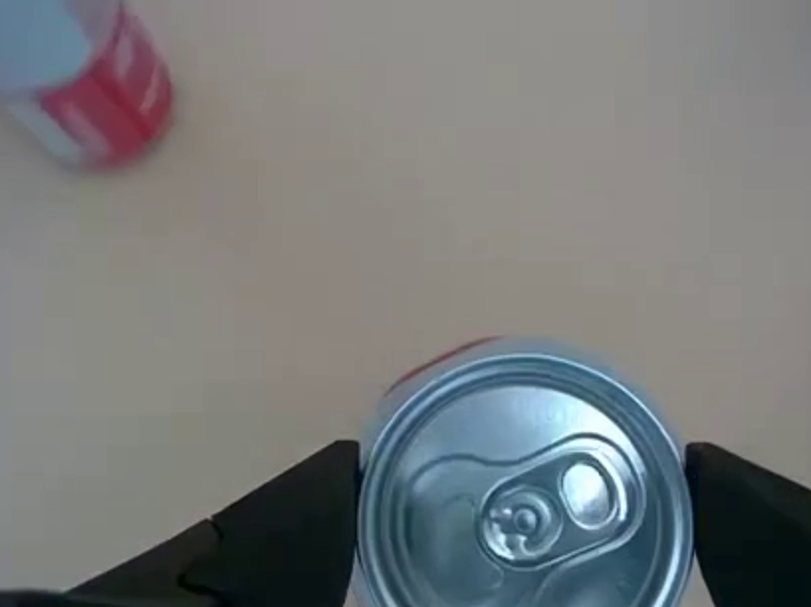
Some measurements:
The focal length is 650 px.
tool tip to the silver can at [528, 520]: 15 mm.
